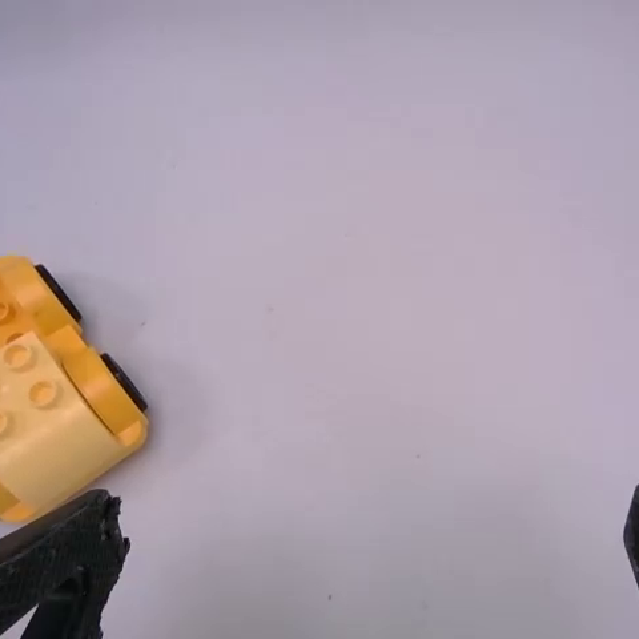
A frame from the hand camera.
Q1. Based on this wrist cam shot, is the pale yellow block at (57,434) left of where the TCP is now? (yes/no)
A1. Yes

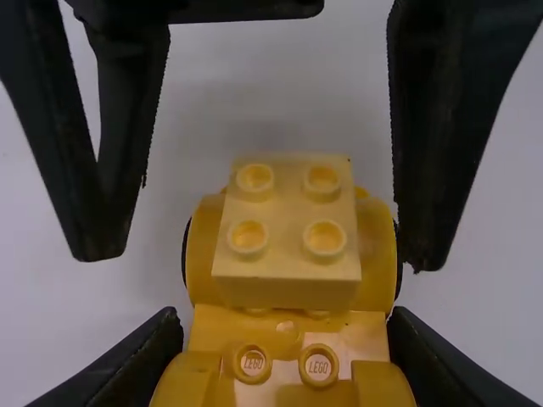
Q2. Based on this wrist cam shot, is the orange-yellow block at (208,331) left of where the TCP is now? (yes/no)
A2. Yes

